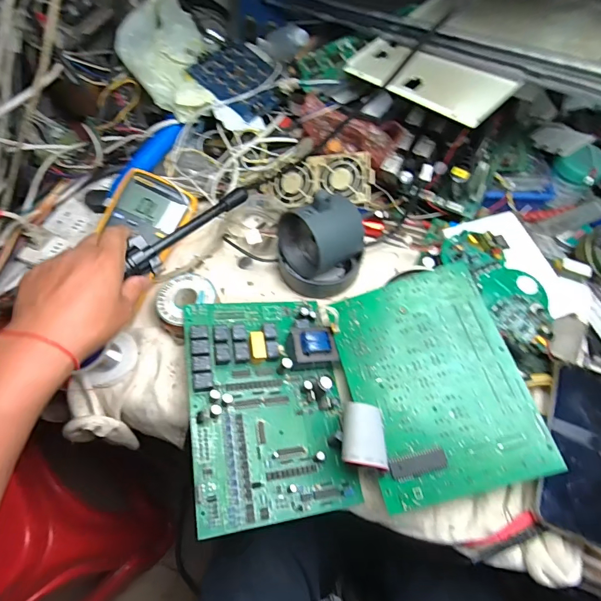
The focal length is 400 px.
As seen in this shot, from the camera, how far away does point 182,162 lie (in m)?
0.569

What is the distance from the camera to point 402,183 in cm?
52.2

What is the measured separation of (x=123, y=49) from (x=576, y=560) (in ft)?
2.592

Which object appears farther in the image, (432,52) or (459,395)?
(432,52)

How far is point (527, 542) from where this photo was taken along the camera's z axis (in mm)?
378

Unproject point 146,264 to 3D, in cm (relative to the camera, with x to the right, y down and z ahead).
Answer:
(-15.6, -3.6, 40.6)

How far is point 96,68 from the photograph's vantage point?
55.6cm

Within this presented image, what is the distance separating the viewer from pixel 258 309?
1.537ft

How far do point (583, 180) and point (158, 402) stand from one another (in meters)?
0.585

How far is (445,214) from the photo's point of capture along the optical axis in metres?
0.532

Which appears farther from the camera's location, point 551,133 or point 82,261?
point 551,133

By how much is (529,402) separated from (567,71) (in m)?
0.322

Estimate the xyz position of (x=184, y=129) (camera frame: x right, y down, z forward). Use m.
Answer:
(-0.162, -0.238, 0.558)

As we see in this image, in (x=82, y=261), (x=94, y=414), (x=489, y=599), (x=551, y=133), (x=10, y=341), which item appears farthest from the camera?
(x=551, y=133)

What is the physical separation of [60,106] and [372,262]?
54.4cm

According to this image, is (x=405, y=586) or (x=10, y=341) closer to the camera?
(x=10, y=341)

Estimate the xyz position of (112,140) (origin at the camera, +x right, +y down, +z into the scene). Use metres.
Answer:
(-0.260, -0.221, 0.553)

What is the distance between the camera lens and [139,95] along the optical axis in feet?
1.914

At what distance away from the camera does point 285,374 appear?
43.9 centimetres

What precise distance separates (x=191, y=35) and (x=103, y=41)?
0.119 m

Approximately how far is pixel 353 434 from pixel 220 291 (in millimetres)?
245

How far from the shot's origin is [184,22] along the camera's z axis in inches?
22.22

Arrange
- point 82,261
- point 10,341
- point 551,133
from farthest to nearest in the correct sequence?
point 551,133, point 82,261, point 10,341
